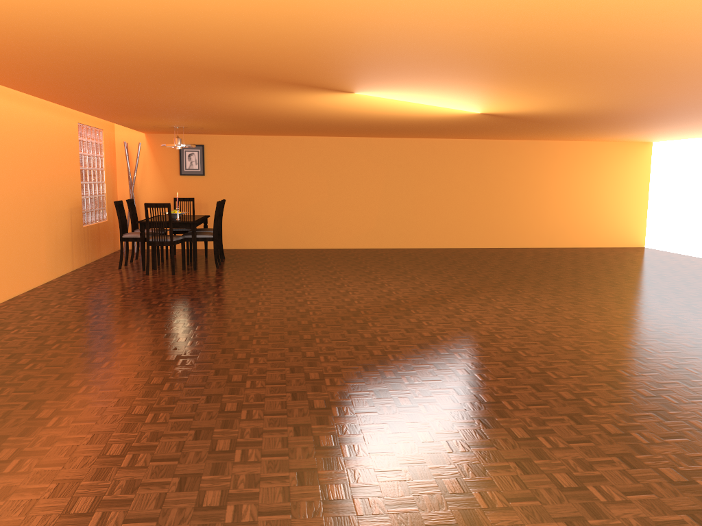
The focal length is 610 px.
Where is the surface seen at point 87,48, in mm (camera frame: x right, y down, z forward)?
(-1313, -1071, 3029)

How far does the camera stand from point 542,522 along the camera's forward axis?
6.35 feet

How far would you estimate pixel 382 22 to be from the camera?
2486mm

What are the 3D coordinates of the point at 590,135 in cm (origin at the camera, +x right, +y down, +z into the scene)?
(339, -180, 859)

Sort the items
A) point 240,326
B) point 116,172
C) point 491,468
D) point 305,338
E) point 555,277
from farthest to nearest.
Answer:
point 116,172 > point 555,277 > point 240,326 > point 305,338 > point 491,468

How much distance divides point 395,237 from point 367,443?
23.6 ft

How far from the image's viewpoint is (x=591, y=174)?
386 inches

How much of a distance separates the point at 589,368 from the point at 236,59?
104 inches

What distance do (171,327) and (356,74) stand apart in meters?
2.22

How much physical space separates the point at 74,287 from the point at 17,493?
13.9 feet

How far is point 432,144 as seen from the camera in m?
9.44

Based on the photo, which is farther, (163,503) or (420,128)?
(420,128)

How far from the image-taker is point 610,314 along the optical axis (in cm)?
499

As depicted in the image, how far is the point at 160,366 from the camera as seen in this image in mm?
3508

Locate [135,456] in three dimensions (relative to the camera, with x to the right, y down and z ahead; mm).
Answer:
(-840, 755, 2370)

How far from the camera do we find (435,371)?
3.45 metres

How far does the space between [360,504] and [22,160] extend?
5.09m

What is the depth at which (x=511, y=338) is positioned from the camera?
419 centimetres

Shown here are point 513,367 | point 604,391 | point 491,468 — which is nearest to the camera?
point 491,468

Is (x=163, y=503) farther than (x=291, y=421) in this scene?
No

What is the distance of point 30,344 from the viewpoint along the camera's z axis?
12.9 ft

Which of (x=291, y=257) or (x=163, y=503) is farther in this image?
(x=291, y=257)

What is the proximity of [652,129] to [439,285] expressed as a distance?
3500mm
